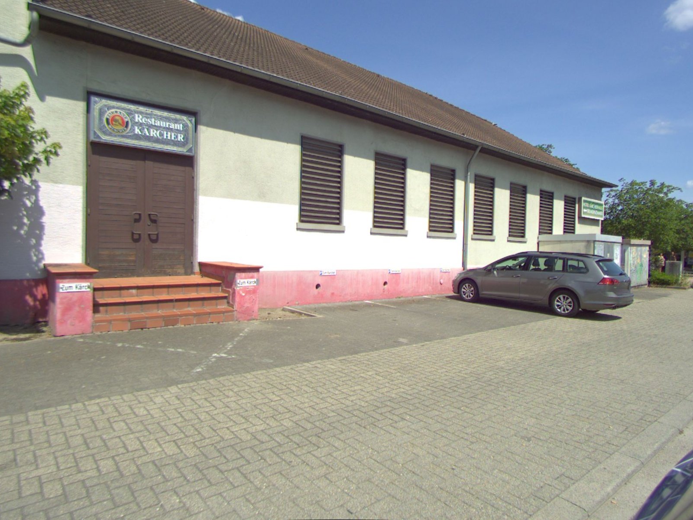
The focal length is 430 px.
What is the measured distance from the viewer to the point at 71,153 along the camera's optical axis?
723 centimetres

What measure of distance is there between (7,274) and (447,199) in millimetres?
11488

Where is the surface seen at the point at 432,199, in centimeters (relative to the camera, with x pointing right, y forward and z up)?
(272, 1368, 186)

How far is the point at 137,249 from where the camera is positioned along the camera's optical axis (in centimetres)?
803

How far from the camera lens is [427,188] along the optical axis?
13268mm

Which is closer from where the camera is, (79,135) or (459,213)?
(79,135)

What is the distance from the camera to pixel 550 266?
11.4 m

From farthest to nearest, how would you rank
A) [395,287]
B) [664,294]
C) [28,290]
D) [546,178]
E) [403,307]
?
[546,178] > [664,294] > [395,287] > [403,307] > [28,290]

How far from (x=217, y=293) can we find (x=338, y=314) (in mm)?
2563

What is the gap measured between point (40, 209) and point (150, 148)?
2.13 metres

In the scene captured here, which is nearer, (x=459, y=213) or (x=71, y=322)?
(x=71, y=322)

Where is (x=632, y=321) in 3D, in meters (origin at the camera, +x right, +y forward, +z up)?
(6.28, 9.54, -1.30)

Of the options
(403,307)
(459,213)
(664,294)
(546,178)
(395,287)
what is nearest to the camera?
(403,307)

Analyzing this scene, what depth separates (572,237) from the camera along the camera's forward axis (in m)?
17.1

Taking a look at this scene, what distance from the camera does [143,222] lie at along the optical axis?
807 cm

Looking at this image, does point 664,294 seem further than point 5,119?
Yes

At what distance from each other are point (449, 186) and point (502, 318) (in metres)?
5.93

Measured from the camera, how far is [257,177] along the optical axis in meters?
9.50

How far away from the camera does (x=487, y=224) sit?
1577cm

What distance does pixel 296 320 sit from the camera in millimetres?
7978

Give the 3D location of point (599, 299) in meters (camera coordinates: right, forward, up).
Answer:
(5.67, 9.74, -0.84)

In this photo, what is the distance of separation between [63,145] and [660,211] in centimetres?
3162

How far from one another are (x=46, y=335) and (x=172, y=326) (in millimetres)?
1671
